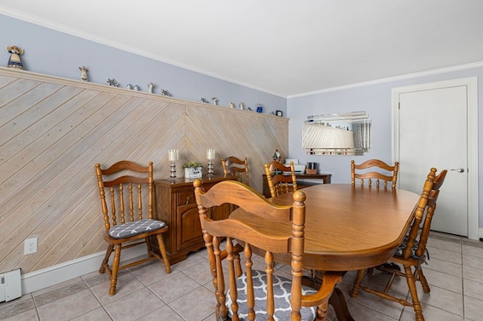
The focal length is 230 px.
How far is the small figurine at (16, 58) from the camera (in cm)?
190.7
